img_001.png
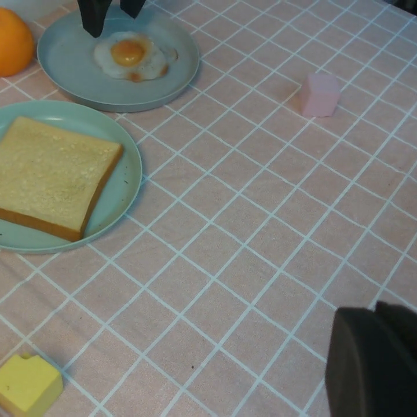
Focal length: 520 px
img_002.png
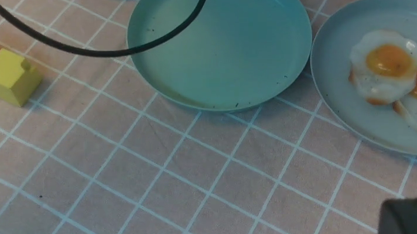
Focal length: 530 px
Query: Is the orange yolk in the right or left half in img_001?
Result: Left.
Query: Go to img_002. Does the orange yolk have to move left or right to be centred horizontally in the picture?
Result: Left.
